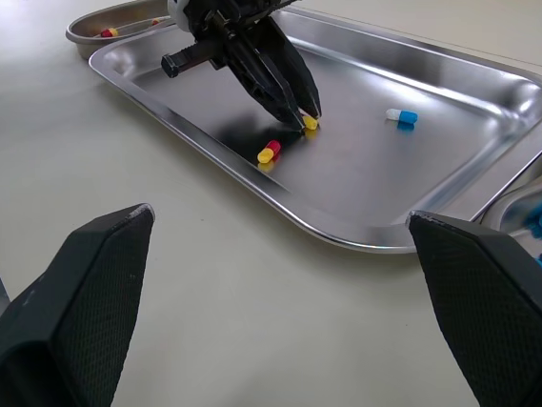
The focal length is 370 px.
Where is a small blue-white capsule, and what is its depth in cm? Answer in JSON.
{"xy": [404, 116], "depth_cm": 24.3}
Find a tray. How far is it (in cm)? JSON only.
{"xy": [350, 180], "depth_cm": 20.4}
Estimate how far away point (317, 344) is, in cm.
13.4
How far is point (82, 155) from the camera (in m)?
0.236
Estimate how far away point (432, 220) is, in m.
0.090
